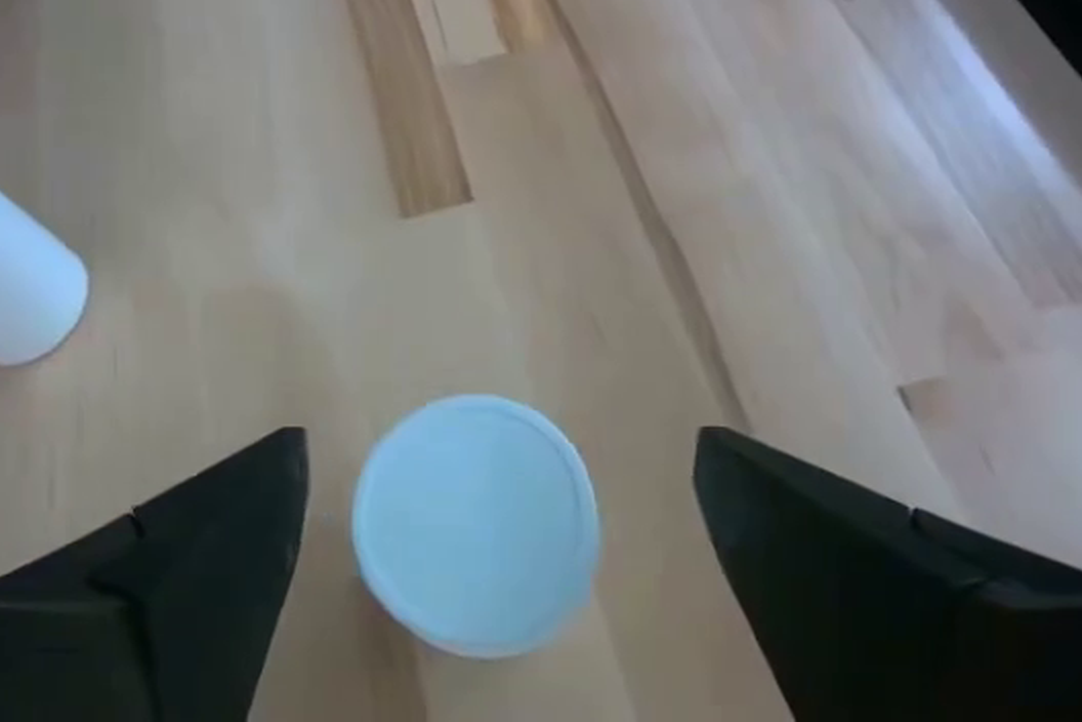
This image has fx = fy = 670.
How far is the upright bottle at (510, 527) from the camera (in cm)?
9.7
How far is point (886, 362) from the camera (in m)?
0.172
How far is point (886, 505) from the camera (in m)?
0.077
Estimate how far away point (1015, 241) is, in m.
0.183
